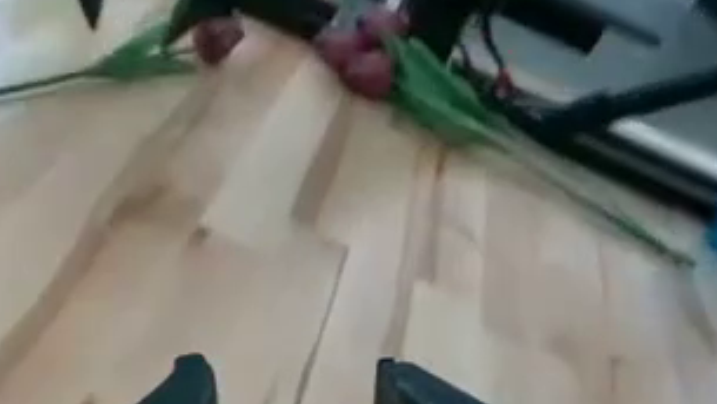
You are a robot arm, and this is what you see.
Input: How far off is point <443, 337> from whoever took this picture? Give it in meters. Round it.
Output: It's about 0.44 m away.
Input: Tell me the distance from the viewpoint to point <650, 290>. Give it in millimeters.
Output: The depth is 597 mm.
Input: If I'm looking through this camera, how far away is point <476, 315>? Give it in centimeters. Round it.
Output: Close to 47 cm.
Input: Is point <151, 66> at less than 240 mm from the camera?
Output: no
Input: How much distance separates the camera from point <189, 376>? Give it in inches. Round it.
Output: It's roughly 4 in from the lens.
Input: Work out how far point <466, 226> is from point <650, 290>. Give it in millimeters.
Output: The distance is about 150 mm.
